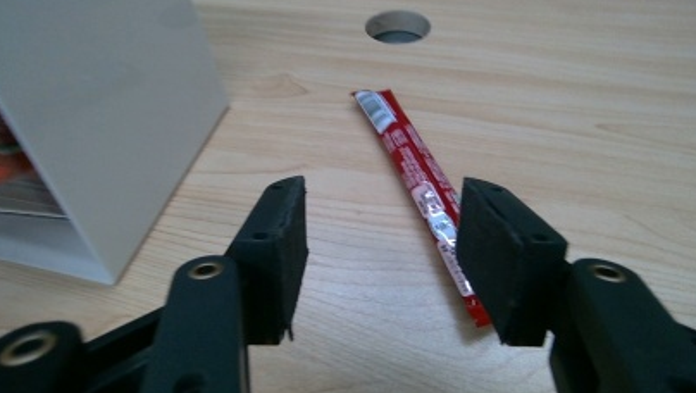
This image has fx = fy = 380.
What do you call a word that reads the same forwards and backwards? A palindrome
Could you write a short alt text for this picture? A black robotic gripper reaches over a wooden table toward a slim red packet.
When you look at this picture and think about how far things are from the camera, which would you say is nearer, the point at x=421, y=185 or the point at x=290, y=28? The point at x=421, y=185 is nearer the lens.
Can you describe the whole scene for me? Two black gripper fingers extend over a pale wood-grain surface, with a slim red and white packet lying near the right one. A round hole is cut into the surface near the top, and part of a light grey, box-like object stands on the left.
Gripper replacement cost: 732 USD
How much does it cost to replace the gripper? 732 USD
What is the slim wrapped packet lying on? It is lying on a light wood-grain tabletop.
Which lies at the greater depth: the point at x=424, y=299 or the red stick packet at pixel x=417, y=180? My answer is the red stick packet at pixel x=417, y=180.
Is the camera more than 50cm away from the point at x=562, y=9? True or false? false
